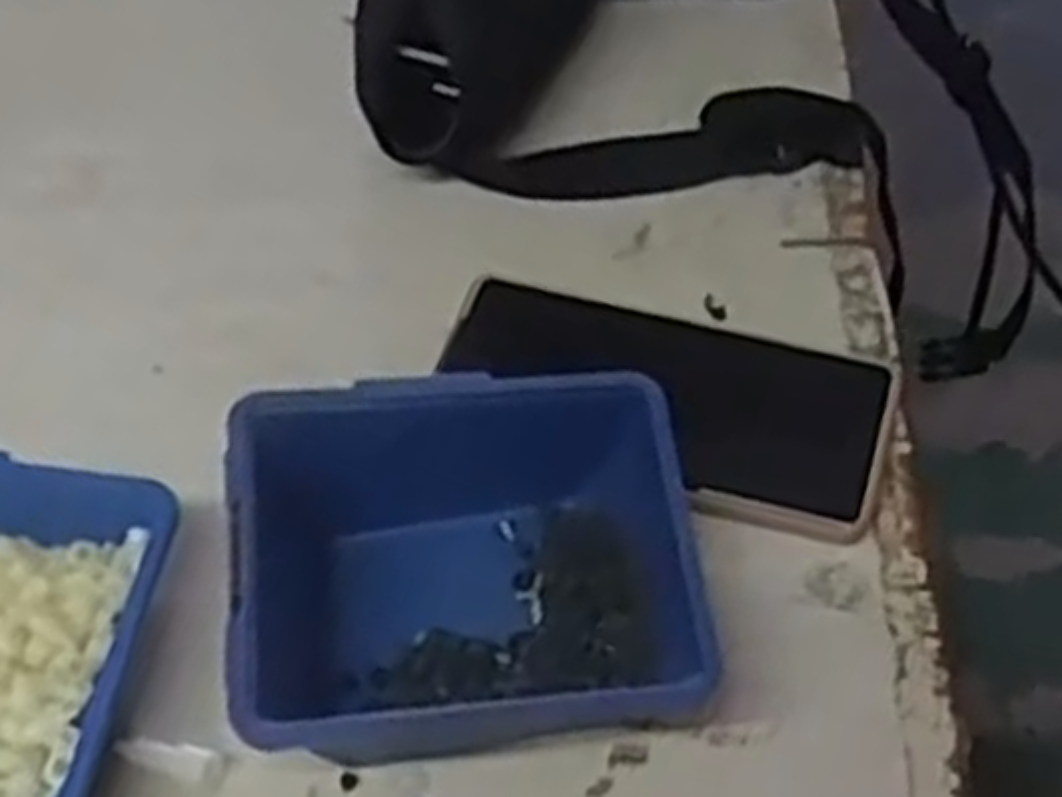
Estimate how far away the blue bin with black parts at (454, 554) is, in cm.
48.7
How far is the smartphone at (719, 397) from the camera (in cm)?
55.8
